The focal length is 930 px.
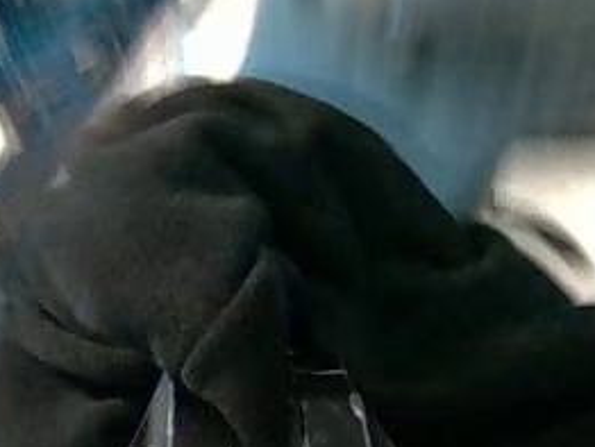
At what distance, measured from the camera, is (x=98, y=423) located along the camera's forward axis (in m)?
0.102

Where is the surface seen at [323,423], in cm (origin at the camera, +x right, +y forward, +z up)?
(0.2, 7.9, -1.7)

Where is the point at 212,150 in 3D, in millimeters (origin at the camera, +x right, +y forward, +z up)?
(-10, 108, 9)

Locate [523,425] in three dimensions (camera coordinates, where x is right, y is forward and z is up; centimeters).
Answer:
(2.6, 11.1, -2.3)

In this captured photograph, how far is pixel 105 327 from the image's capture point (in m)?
0.092

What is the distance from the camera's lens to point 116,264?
0.093 metres

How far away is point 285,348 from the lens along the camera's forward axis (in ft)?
0.272

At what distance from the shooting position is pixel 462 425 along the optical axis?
10.9 cm

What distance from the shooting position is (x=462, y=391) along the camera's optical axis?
108mm

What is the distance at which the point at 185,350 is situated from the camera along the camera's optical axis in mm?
80

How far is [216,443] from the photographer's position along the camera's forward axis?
79 millimetres

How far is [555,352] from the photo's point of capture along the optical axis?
11.1 centimetres
